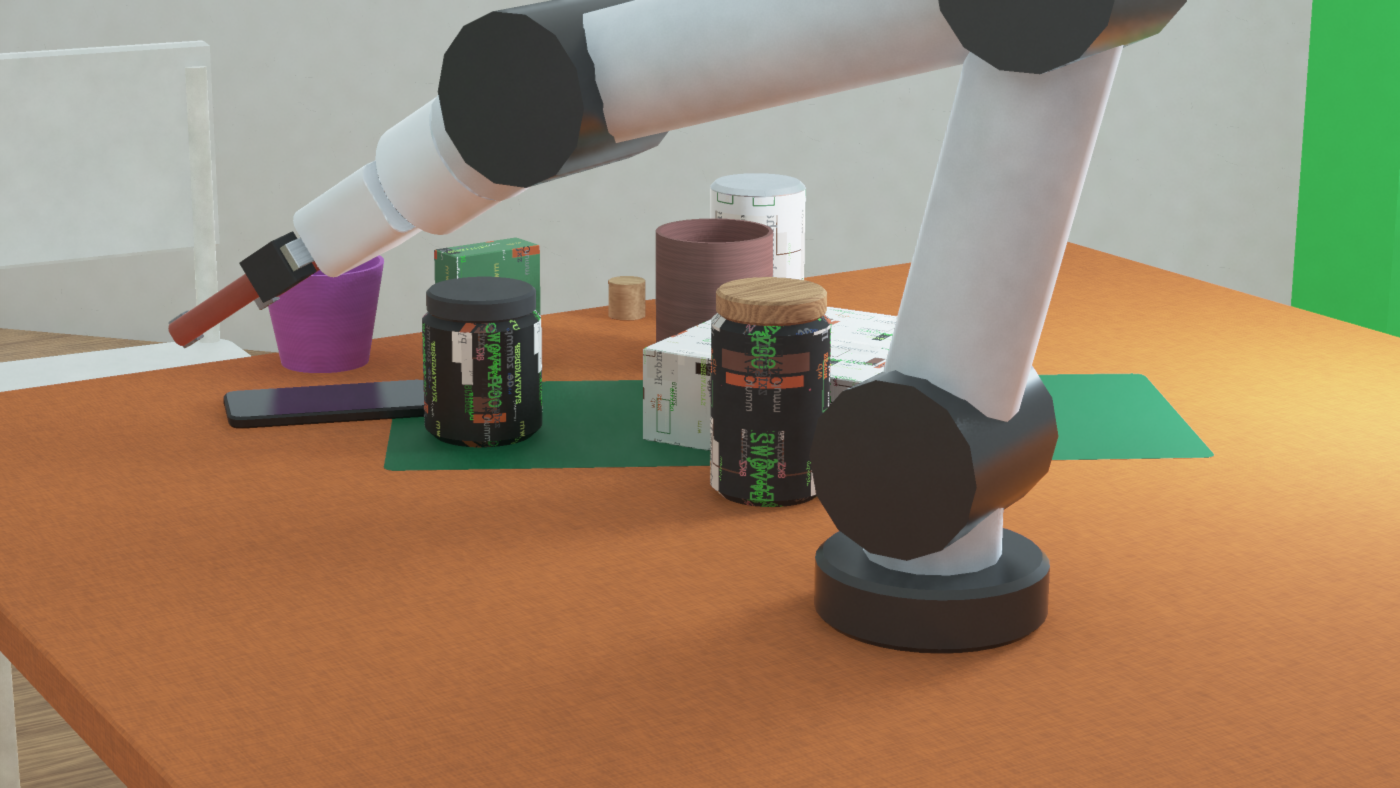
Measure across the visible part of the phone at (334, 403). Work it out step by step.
Physical size ≈ 13.5 cm
Opposite edges: (225, 410), (423, 398)
Apparent size = √((423 − 225)² + (410 − 398)²) = 198 px
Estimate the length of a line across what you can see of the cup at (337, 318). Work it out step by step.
Physical size ≈ 7.5 cm
Opposite edges: (275, 333), (376, 310)
Apparent size = √((376 − 275)² + (333 − 310)²) = 104 px
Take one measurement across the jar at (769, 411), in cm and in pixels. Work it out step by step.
Physical size ≈ 14.0 cm
Opposite edges: (769, 506), (771, 277)
Apparent size = √((771 − 769)² + (506 − 277)²) = 229 px
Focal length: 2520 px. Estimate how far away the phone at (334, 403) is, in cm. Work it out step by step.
Depth = focal length × physical size ÷ apparent size = 2520 × 13.5 ÷ 198 = 171.8 cm
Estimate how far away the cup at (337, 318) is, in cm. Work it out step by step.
Depth = focal length × physical size ÷ apparent size = 2520 × 7.5 ÷ 104 = 181.7 cm
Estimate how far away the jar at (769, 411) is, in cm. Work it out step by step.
Depth = focal length × physical size ÷ apparent size = 2520 × 14.0 ÷ 229 = 154.1 cm
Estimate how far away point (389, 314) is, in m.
4.92
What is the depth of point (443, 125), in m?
1.41
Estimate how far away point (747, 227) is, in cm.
186.8
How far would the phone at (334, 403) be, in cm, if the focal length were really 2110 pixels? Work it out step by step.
Depth = focal length × physical size ÷ apparent size = 2110 × 13.5 ÷ 198 = 143.9 cm
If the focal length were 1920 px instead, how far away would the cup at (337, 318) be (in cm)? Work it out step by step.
Depth = focal length × physical size ÷ apparent size = 1920 × 7.5 ÷ 104 = 138.5 cm
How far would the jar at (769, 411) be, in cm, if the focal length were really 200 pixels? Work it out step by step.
Depth = focal length × physical size ÷ apparent size = 200 × 14.0 ÷ 229 = 12.2 cm
